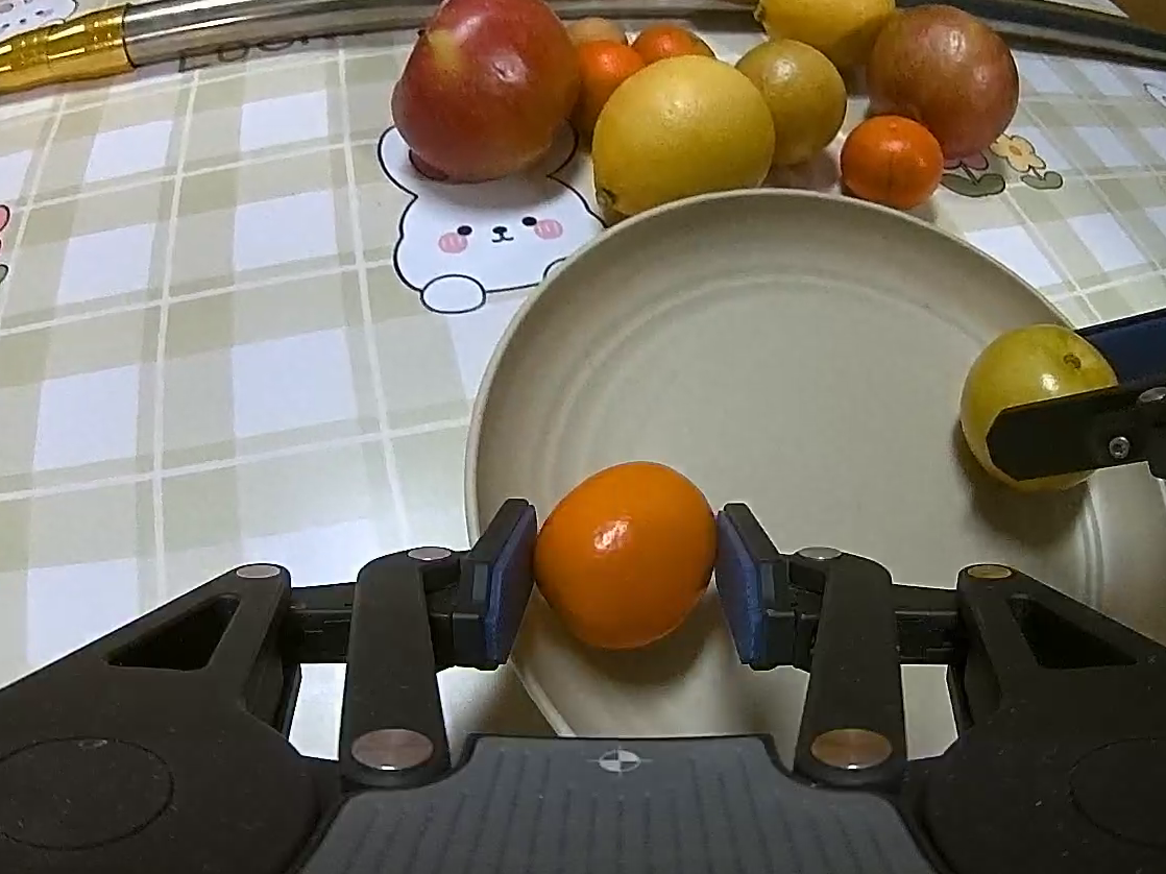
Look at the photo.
Real-world size check: the orange at (626, 551) or the red apple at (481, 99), which is smaller? Answer in JSON.

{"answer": "orange"}

Picture-wise, does getting the red apple to the plate at (782, 348) require moving it down or up? Answer in JSON.

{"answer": "down"}

To get to the orange at (626, 551), does the red apple need to travel up or down in the frame? Answer in JSON.

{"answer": "down"}

